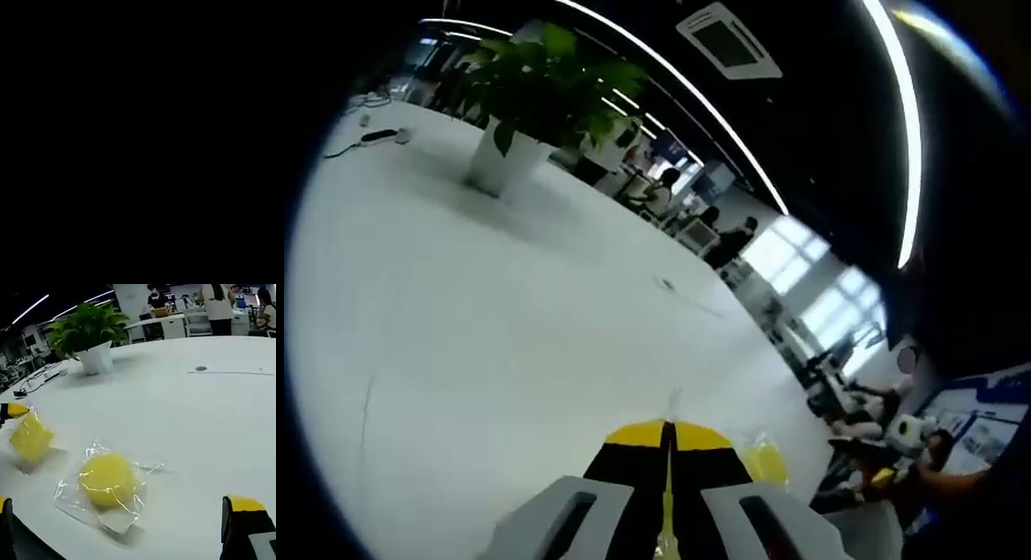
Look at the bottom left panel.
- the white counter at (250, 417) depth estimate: 31.0 cm
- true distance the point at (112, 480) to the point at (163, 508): 7.8 cm
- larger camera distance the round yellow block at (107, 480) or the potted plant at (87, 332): the potted plant
